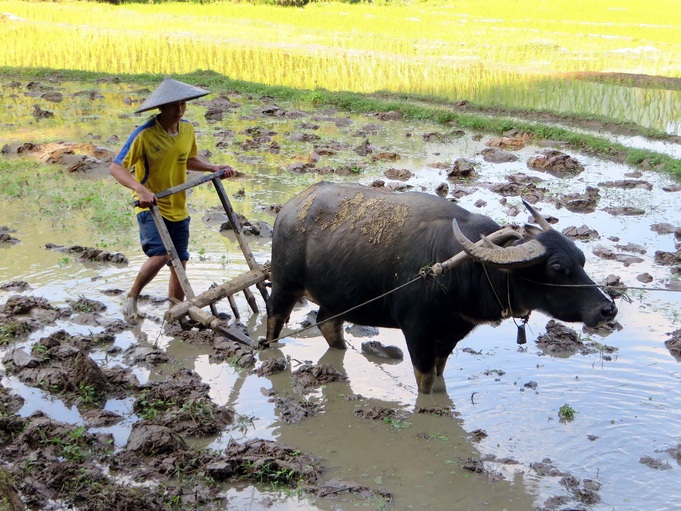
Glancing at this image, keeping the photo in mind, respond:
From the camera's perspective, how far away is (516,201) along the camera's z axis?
13867mm

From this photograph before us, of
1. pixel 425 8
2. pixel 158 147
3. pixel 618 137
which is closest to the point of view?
pixel 158 147

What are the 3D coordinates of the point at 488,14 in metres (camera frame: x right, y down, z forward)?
(5.68, -9.27, 48.78)

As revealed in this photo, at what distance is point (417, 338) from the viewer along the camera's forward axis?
6.98 metres

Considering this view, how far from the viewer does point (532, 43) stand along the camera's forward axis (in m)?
34.2

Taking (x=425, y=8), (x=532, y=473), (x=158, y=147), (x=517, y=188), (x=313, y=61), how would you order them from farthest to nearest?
(x=425, y=8) → (x=313, y=61) → (x=517, y=188) → (x=158, y=147) → (x=532, y=473)

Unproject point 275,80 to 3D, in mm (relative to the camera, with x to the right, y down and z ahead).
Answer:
(-1451, -3911, 28297)

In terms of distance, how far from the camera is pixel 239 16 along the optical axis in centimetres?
4850

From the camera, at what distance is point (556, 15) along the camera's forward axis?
47594 mm

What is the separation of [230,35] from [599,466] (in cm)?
3518

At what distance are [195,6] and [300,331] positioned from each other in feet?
159

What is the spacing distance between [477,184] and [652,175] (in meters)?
2.31

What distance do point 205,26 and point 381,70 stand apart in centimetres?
1582

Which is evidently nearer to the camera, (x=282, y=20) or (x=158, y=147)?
(x=158, y=147)

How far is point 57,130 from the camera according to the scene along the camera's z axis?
19.4m

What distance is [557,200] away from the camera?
13.9 metres

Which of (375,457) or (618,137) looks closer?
(375,457)

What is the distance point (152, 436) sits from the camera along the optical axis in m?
5.98

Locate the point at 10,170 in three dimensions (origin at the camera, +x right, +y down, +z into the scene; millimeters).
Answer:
(-3922, -1009, 15078)

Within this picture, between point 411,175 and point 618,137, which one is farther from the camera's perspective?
point 618,137

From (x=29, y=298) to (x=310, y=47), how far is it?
2738 cm

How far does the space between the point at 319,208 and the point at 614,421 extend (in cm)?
216

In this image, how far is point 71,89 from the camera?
26.2 meters
